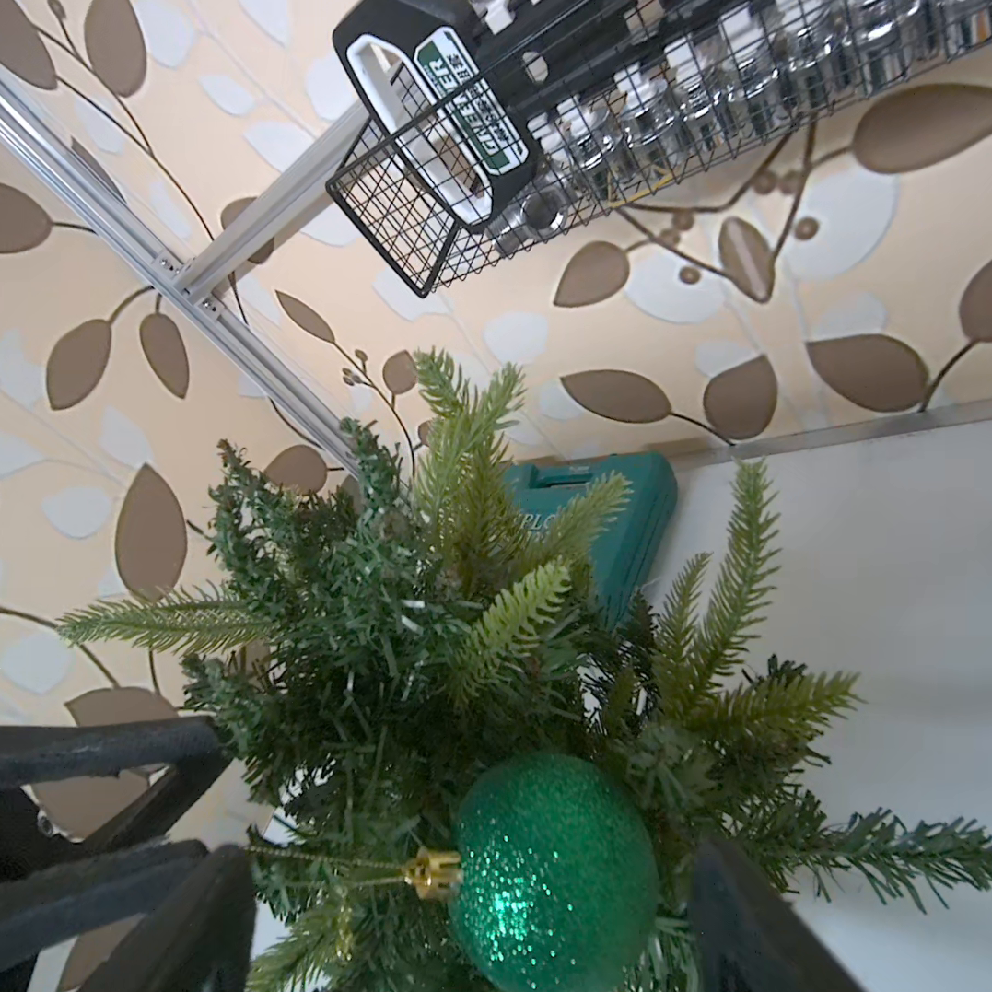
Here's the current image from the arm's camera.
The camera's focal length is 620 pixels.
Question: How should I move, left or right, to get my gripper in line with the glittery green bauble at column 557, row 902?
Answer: right

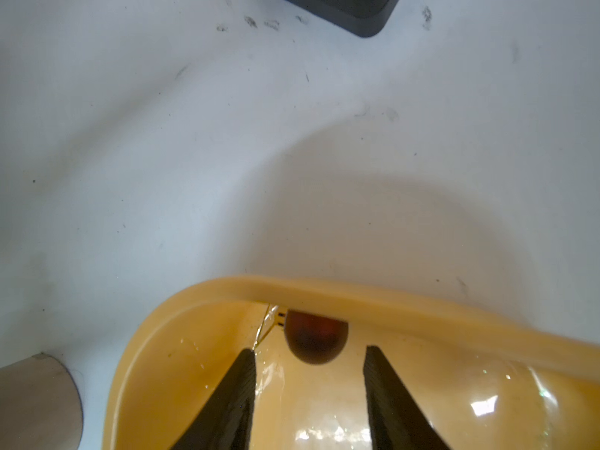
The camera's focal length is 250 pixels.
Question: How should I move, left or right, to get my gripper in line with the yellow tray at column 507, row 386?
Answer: right

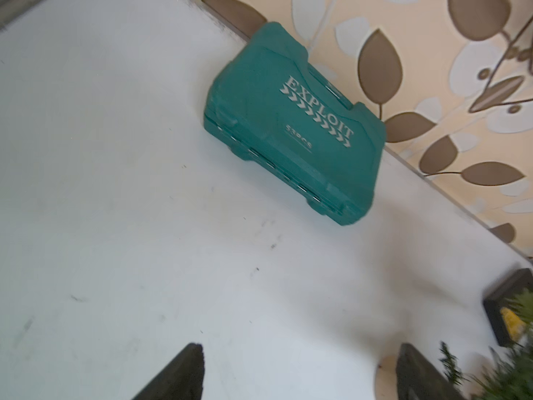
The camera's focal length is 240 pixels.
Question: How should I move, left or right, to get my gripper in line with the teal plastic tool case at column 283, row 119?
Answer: left

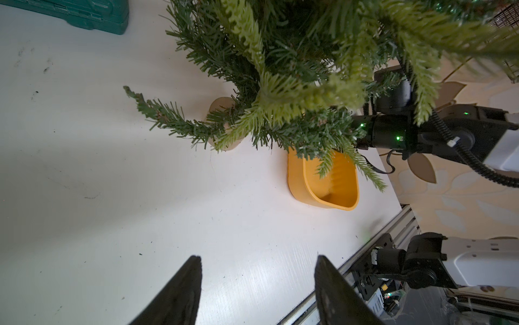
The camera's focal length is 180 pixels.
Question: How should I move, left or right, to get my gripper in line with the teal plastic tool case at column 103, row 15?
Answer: left

